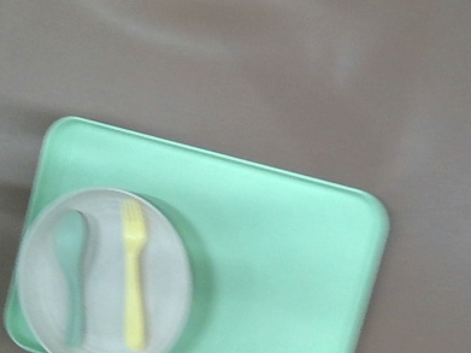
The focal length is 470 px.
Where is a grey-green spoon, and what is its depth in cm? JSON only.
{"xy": [71, 233], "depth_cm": 47.8}
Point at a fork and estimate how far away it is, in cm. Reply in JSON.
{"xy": [133, 218], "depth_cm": 47.9}
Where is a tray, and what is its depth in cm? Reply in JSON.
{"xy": [286, 246], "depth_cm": 47.2}
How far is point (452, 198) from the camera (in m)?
0.44
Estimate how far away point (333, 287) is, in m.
0.46
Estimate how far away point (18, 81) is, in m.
0.53
